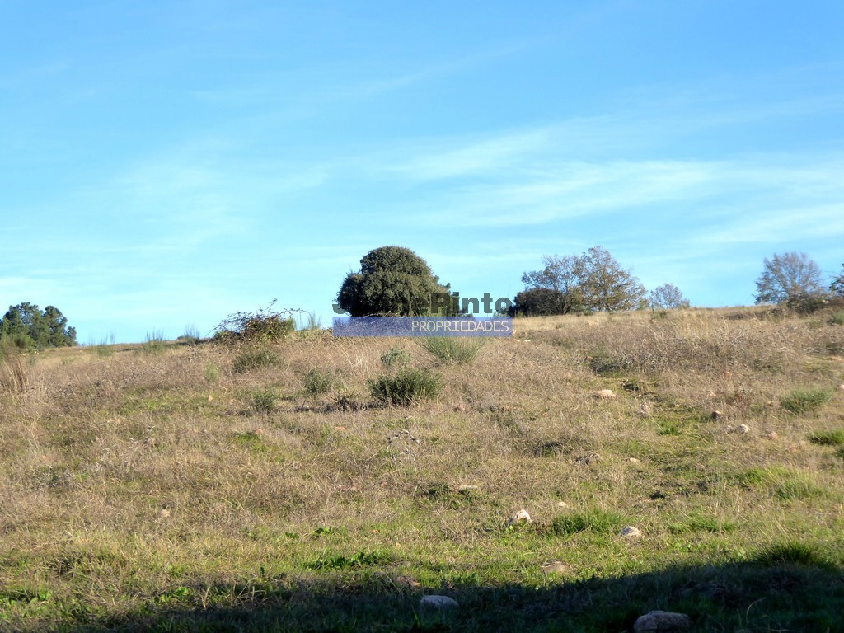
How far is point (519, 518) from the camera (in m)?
14.745
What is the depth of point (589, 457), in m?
19.941
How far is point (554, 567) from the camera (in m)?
13.357
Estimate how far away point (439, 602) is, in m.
11.962
